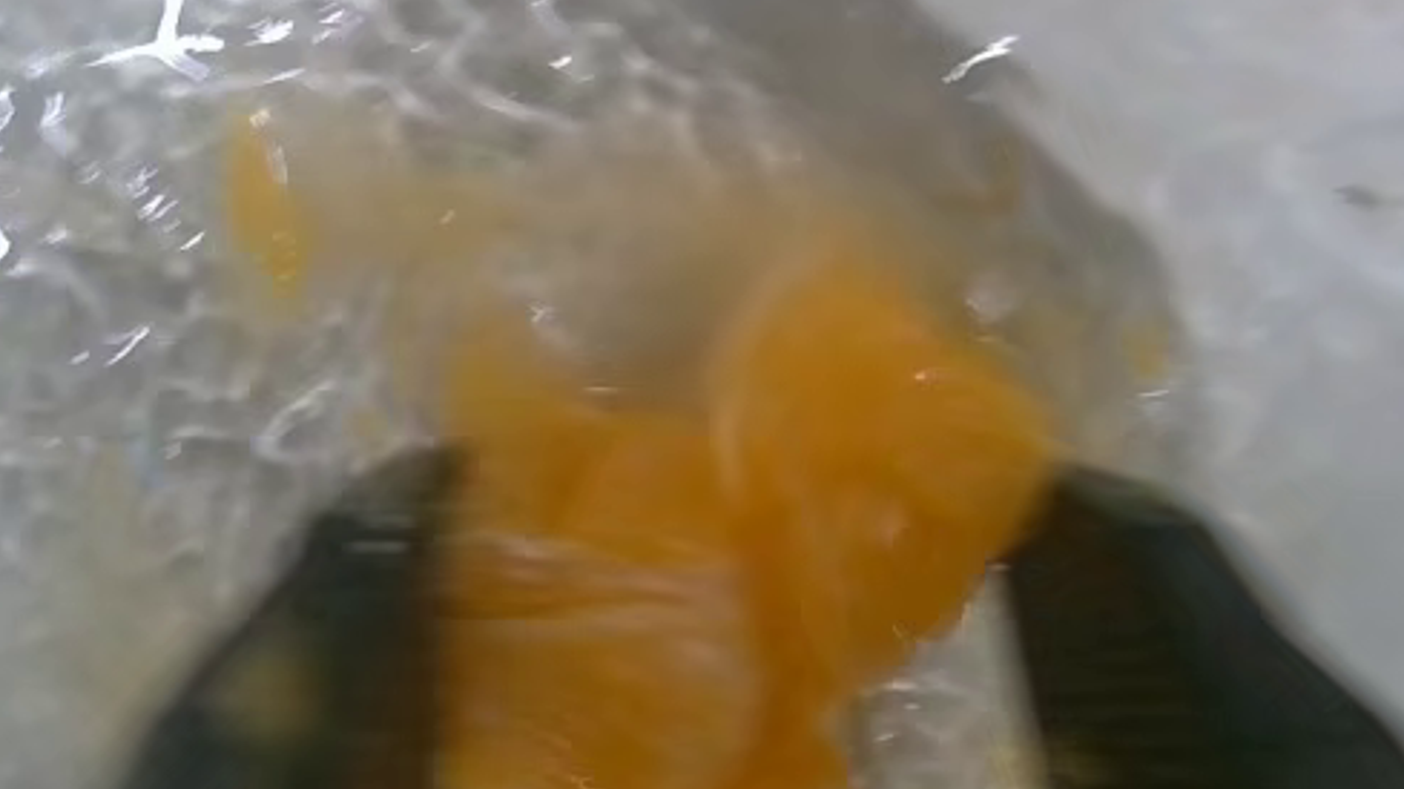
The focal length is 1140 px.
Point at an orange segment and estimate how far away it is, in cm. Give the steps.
Location: (882, 454)
Opposite edges: (718, 353), (969, 588)
Size in the image = sqrt((969 - 718)^2 + (588 - 353)^2) = 344 px
Real size: about 2.8 cm
Distance = focal length * real size / size in the image = 1140 * 2.8 / 344 = 9.3 cm
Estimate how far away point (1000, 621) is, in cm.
9.6
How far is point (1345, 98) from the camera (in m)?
0.091
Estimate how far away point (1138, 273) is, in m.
0.094
